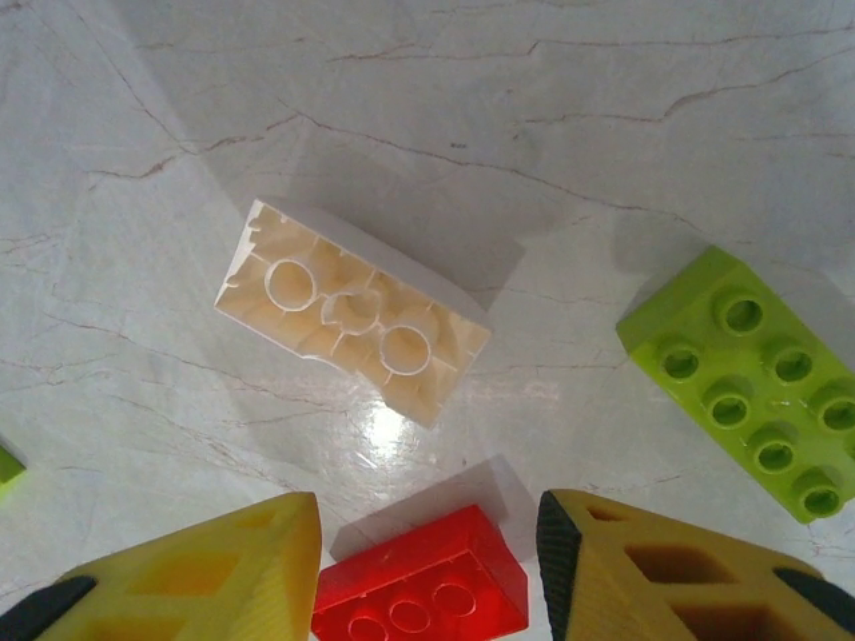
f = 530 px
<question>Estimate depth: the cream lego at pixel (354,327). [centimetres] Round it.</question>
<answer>13 centimetres.</answer>
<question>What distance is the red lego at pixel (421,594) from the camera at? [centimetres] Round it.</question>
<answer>15 centimetres.</answer>
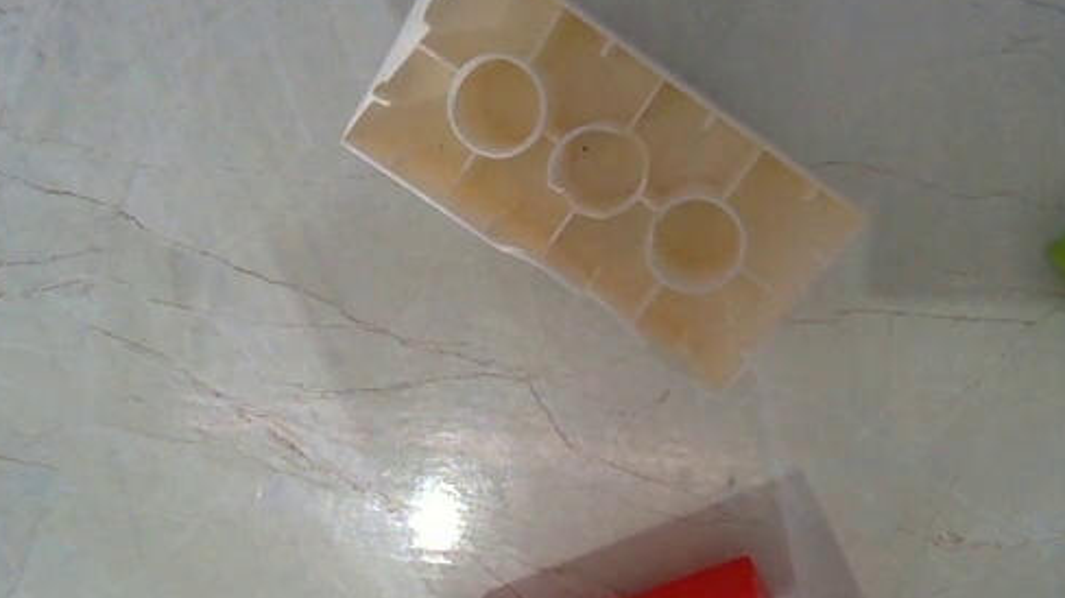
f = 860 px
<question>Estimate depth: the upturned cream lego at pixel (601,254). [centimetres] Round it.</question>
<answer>12 centimetres.</answer>
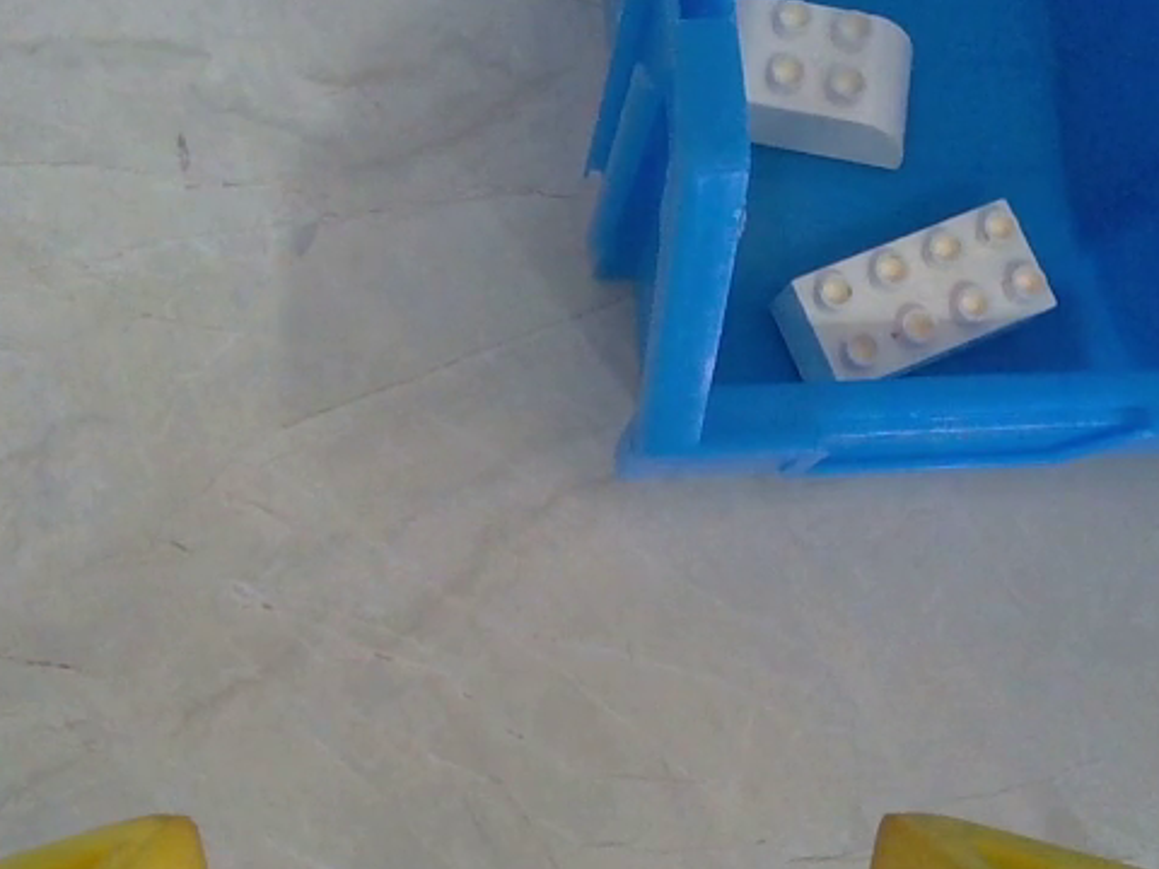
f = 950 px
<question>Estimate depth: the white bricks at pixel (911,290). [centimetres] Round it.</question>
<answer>24 centimetres.</answer>
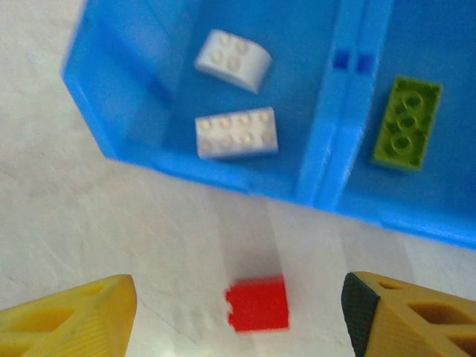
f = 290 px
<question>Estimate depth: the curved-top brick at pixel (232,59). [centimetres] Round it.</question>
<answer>24 centimetres.</answer>
